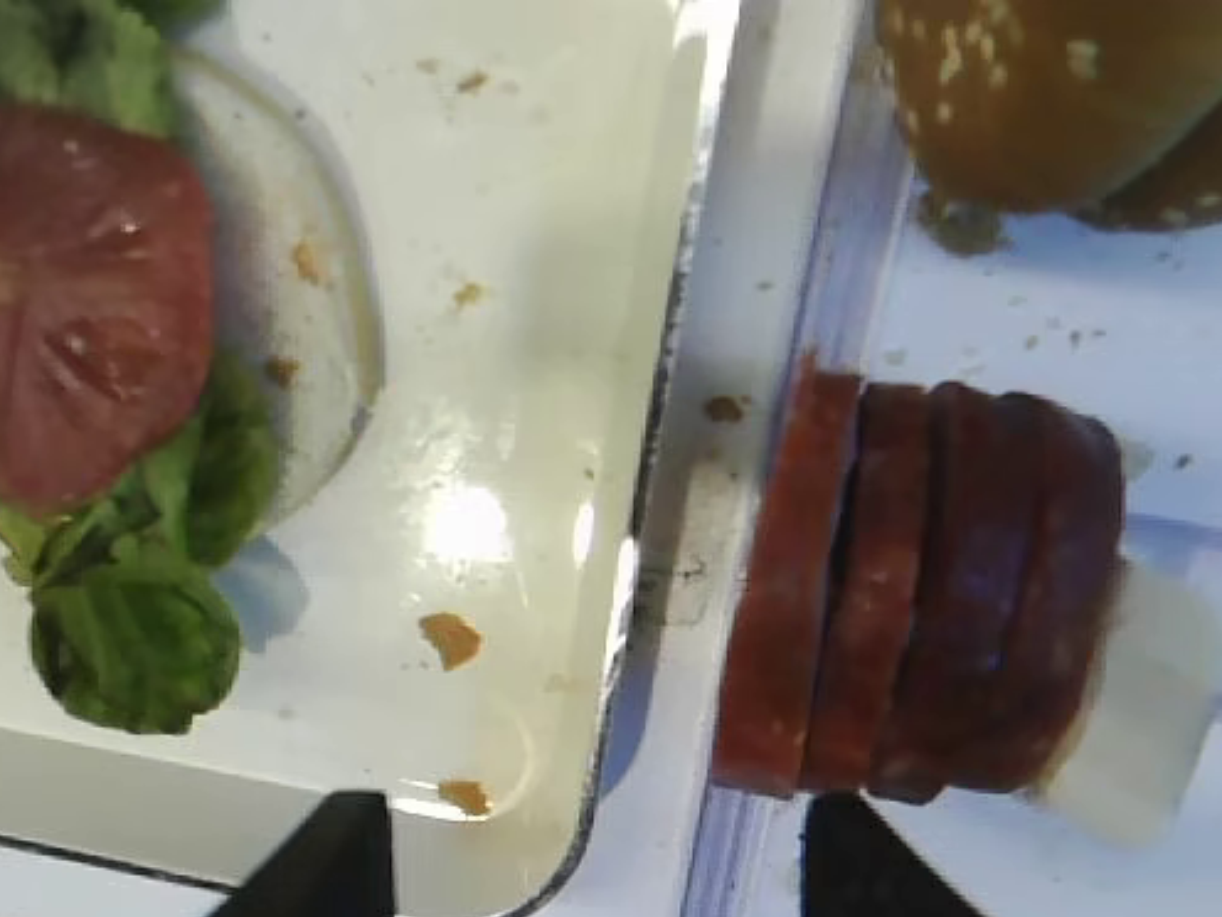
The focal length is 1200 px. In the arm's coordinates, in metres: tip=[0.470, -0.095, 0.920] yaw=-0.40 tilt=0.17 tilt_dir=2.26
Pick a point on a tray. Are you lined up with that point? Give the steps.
Tray: pixel (521, 141)
Spot straight below the gripper: (681, 525)
Error right in the image ~ -0.029 m
Error up in the image ~ 0.066 m
Image right, in the arm's axes = (cos(yaw), sin(yaw)) = (cos(-0.40), sin(-0.40)) = (0.921, -0.389)
Image up, in the arm's axes = (-sin(yaw), cos(yaw)) = (0.389, 0.921)
Move = error right * image right + error up * image up = -0.029 * (0.921, -0.389) + 0.066 * (0.389, 0.921) = (-0.001, 0.072) m
Goal = tip + move = (0.470, -0.095) + (-0.001, 0.072) = (0.469, -0.023) m
Distance to move = sqrt((-0.001)**2 + 0.072**2) = 0.072 m
Lined up (within 0.02 m)? 0.072 >= 0.02, so no
